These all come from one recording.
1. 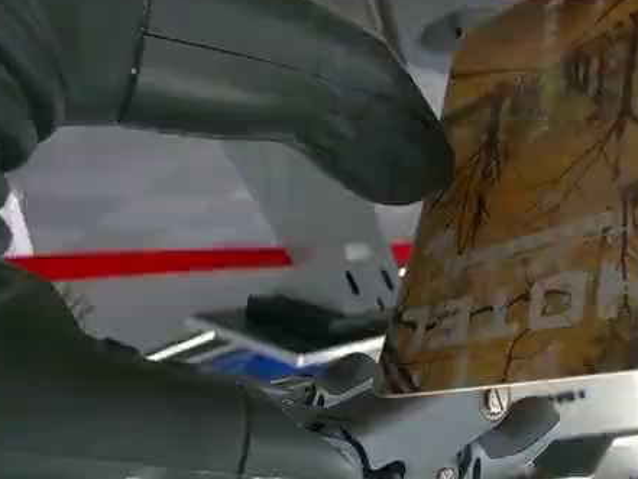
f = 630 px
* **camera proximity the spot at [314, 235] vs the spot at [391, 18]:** the spot at [314, 235]
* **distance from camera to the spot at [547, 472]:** 17.3 feet
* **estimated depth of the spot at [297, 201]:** 4.0 feet
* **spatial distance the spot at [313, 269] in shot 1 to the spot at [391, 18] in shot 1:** 2.5 feet
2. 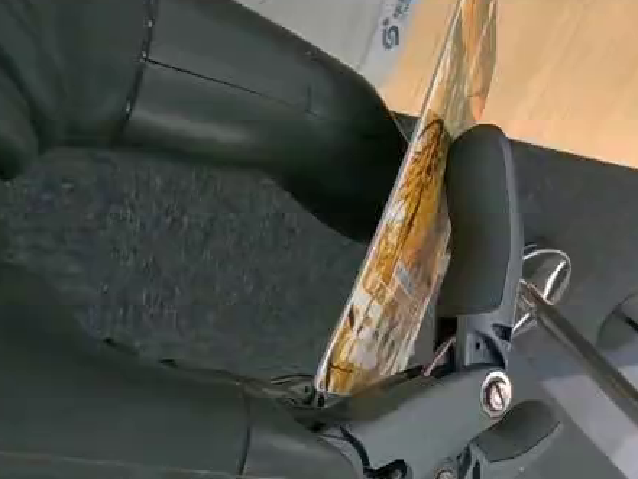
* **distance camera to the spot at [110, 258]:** 3.6 feet
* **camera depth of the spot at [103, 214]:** 3.5 feet
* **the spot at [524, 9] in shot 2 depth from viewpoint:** 1.0 feet
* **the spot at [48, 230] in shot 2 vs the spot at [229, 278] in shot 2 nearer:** the spot at [48, 230] in shot 2
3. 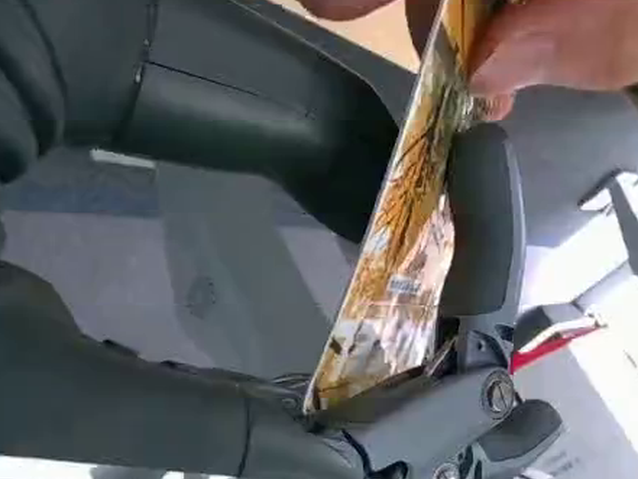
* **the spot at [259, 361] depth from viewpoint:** 4.0 feet
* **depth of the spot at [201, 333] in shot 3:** 4.4 feet
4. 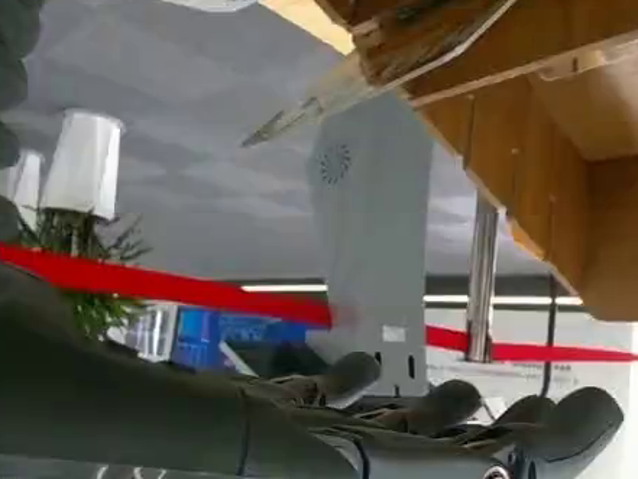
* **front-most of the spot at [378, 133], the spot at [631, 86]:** the spot at [631, 86]
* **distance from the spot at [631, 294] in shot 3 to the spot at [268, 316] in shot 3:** 16.2 feet
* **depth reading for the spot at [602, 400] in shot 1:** 16.2 feet
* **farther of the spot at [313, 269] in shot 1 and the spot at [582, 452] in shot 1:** the spot at [582, 452] in shot 1
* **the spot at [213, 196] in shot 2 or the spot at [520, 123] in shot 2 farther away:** the spot at [213, 196] in shot 2
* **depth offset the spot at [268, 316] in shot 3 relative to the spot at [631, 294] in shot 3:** -13.1 feet
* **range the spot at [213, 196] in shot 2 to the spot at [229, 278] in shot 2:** 0.6 feet
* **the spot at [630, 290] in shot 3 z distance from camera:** 17.3 feet
